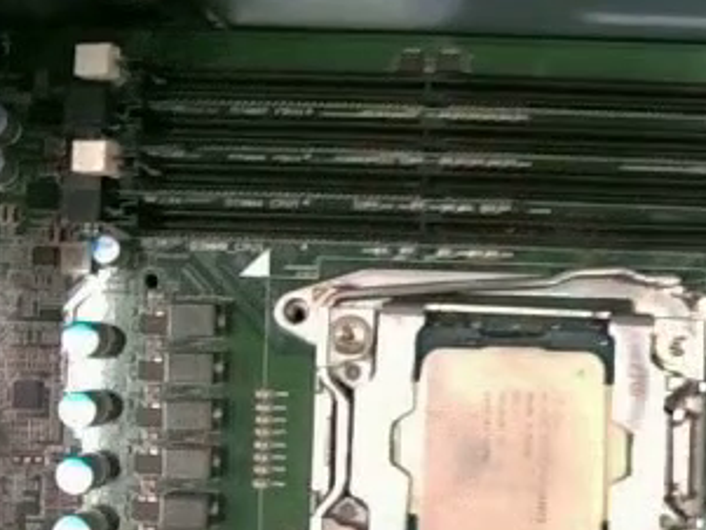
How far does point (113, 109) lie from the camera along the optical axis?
19.9 centimetres

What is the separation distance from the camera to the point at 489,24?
206 mm

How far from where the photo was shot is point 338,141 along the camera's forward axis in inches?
8.11

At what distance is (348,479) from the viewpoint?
0.195 m

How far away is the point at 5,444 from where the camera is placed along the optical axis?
206mm

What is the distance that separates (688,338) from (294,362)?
0.278 feet

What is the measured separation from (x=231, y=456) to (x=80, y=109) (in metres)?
0.079

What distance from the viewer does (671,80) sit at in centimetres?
20.3

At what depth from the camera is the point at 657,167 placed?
0.661 ft

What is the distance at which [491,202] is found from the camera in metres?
0.204

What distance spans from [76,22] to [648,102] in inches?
5.03

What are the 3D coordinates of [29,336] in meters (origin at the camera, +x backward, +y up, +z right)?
(-0.208, -0.016, -0.071)

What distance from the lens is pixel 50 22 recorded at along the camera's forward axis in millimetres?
217

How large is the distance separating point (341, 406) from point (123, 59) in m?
0.085

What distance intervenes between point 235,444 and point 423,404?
0.042m

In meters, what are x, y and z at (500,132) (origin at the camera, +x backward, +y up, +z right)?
(-0.204, 0.029, 0.032)

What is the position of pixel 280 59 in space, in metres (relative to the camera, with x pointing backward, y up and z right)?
(-0.211, 0.045, -0.016)
